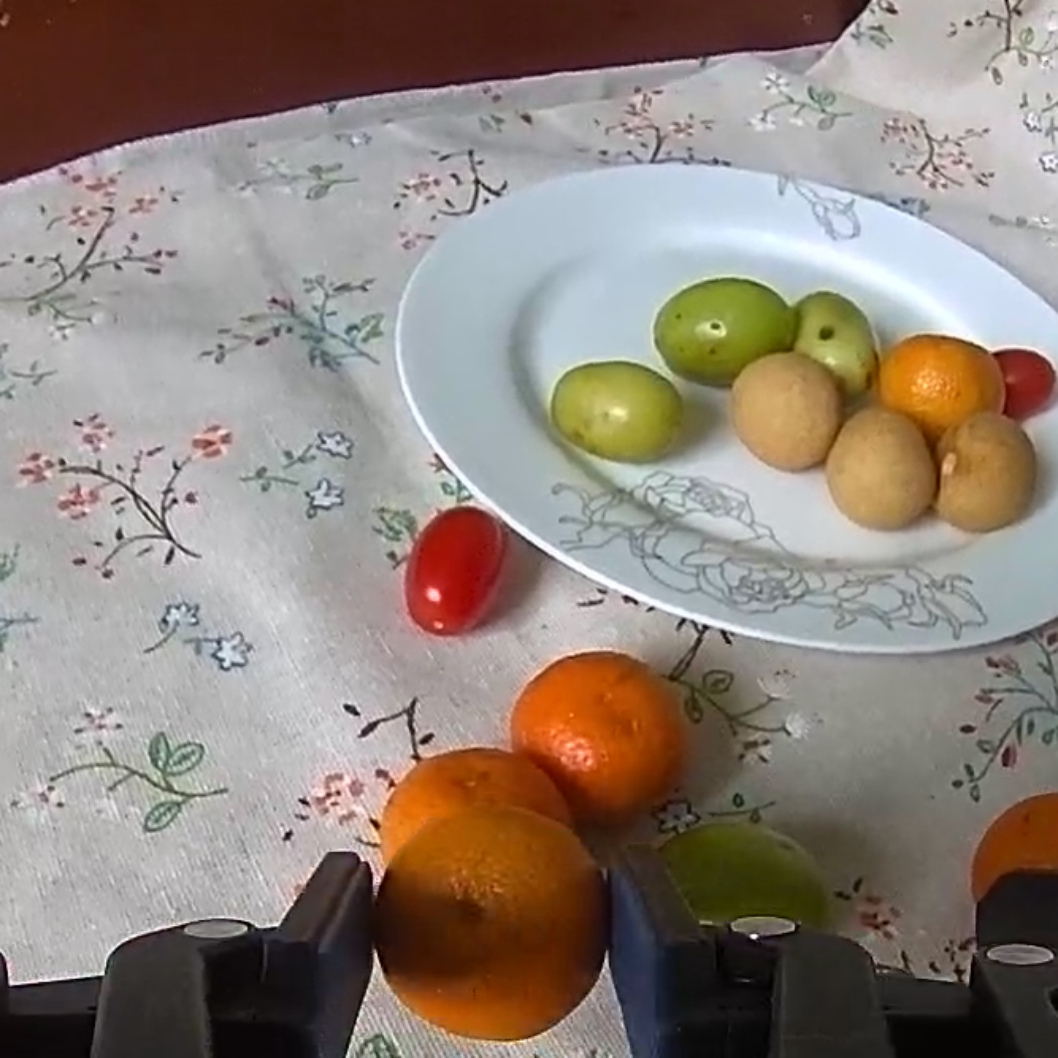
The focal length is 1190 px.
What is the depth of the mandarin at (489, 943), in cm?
15.3
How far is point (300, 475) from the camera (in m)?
0.280
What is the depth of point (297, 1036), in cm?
10.4
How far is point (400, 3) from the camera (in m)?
0.376
